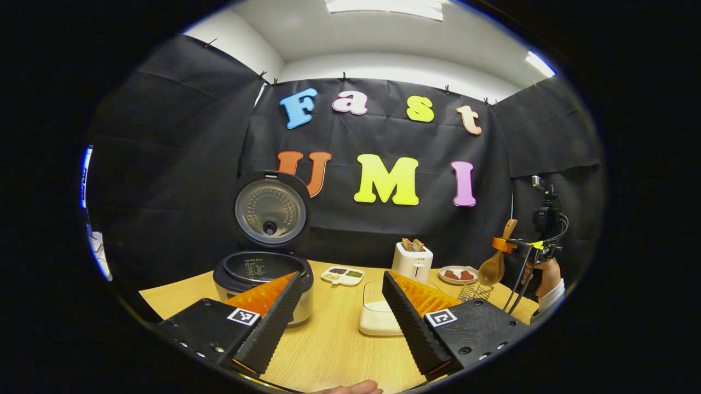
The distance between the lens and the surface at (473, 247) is 29.3 in.
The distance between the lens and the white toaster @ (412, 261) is 19.5 in.
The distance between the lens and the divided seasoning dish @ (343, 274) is 25.1 in.
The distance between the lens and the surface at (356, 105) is 37.6 in.
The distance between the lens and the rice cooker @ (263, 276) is 15.7 in.
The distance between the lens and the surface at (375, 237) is 33.2 in.
